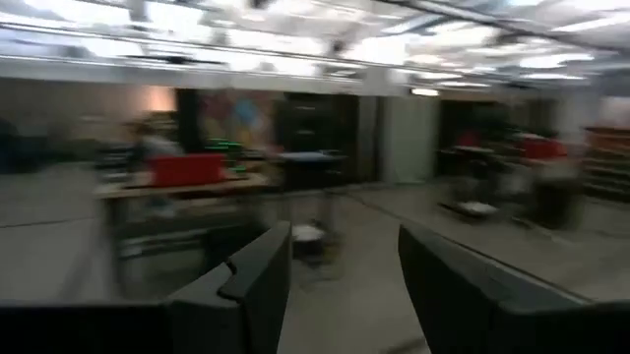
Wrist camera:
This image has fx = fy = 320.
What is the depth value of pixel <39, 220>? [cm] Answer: 376.4 cm.
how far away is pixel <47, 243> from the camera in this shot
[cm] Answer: 326.4 cm.
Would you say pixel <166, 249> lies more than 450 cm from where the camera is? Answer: Nope.
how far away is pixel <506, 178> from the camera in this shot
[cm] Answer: 418.4 cm.
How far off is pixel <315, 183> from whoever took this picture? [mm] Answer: 3397 mm.
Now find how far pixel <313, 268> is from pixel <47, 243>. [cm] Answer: 278.0 cm.
